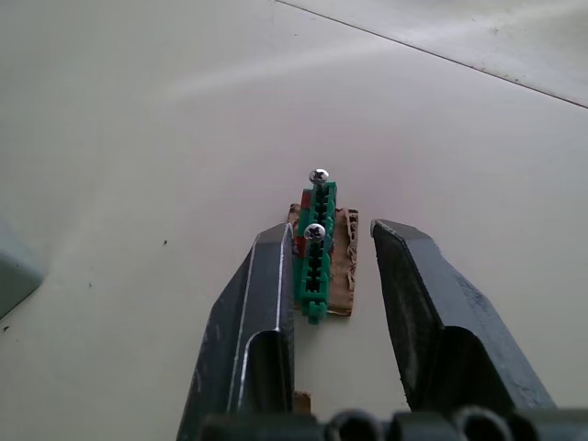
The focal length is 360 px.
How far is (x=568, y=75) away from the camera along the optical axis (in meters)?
0.152

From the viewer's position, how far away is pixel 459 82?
0.156m

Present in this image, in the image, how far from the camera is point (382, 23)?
0.183m

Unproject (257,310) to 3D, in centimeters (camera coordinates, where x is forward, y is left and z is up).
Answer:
(6.4, 0.7, -1.7)

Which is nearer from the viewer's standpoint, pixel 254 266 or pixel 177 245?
pixel 254 266

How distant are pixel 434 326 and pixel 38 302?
13.1 cm

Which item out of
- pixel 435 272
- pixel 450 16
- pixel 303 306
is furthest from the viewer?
pixel 450 16

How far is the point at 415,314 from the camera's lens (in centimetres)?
6.9

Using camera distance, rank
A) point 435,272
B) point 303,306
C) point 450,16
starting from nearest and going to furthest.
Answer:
point 435,272 → point 303,306 → point 450,16

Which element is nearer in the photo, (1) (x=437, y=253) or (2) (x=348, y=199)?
(1) (x=437, y=253)

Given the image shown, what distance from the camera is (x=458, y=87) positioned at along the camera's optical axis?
0.155 metres

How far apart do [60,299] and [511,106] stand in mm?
189

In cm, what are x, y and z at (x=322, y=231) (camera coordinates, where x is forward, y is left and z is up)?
(10.9, -0.9, -0.4)

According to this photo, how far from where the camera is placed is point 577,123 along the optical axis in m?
0.139

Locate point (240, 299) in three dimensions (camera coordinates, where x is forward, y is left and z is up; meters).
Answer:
(0.067, 0.010, -0.015)

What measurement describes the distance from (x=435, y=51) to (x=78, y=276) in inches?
7.09

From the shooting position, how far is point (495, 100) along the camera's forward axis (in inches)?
5.87

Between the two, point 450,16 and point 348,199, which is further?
point 450,16

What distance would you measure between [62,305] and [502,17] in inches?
9.08

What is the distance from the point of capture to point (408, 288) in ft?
0.238

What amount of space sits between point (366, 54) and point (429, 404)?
0.510 ft

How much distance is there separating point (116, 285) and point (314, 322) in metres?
0.072

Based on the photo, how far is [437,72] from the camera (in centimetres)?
16.1
